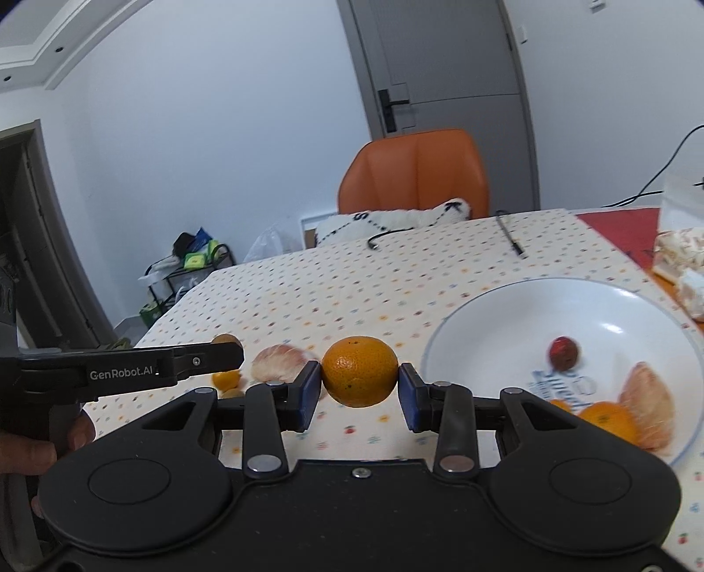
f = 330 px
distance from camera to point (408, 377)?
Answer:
0.115 meters.
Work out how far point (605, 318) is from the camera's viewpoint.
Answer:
0.216 meters.
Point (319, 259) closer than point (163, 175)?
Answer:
Yep.
